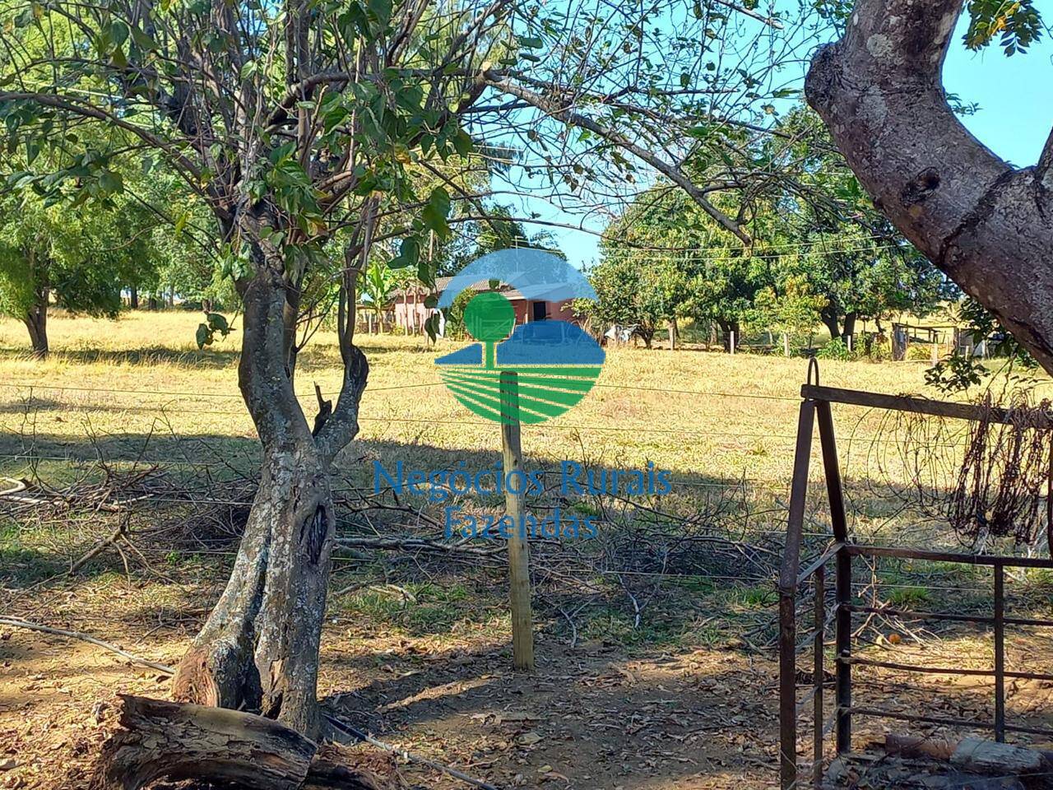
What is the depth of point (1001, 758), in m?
3.641
